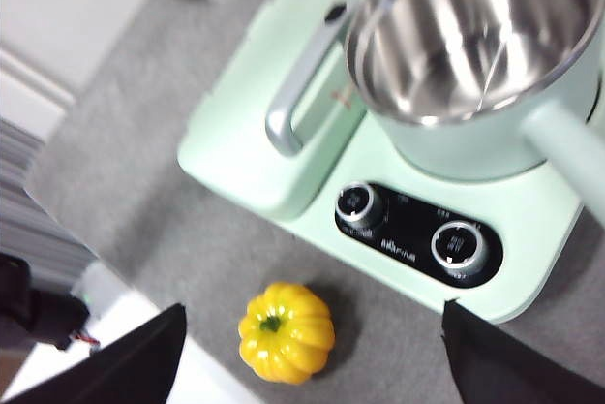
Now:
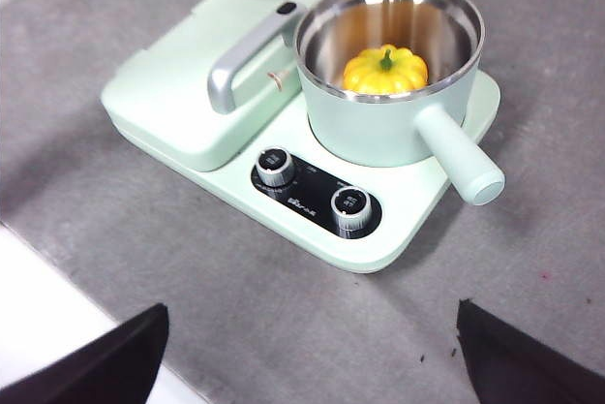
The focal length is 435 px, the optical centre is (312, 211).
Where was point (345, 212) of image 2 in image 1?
[451, 259]
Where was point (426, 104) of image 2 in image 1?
[536, 105]
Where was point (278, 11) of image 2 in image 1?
[326, 19]
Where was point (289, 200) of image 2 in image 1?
[383, 242]
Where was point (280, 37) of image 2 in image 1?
[337, 45]
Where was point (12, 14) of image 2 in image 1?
[103, 72]
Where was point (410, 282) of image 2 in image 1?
[559, 318]
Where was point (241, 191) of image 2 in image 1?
[328, 239]
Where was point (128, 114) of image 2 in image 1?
[204, 173]
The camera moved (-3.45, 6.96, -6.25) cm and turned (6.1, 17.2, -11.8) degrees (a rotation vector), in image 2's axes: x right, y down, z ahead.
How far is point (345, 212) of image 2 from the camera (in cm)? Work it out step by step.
In image 1: (451, 259)
Lens distortion: small
Corrected for the turn = (451, 259) rotated by (-6.1, -17.2, 11.8) degrees = (301, 317)
Shift in y = 317 − 212 = 105 px
Pixels from centre = 317 − 211 = 106 px
Depth = (focal length × move down − pixels from centre × move ahead) / shift = (435 × 6.96 − 106 × (-6.25)) / 105 = (3027.6 − (-662.5)) / 105 = 3690.1 / 105 = 35.1 cm
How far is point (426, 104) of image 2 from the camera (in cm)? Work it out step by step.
In image 1: (536, 105)
Lens distortion: small
Corrected for the turn = (536, 105) rotated by (-6.1, -17.2, 11.8) degrees = (398, 191)
Shift in y = 191 − 104 = 87 px
Pixels from centre = 191 − 211 = -20 px
Depth = (focal length × move down − pixels from centre × move ahead) / shift = (435 × 6.96 − (-20) × (-6.25)) / 87 = (3027.6 − 125) / 87 = 2902.6 / 87 = 33.4 cm
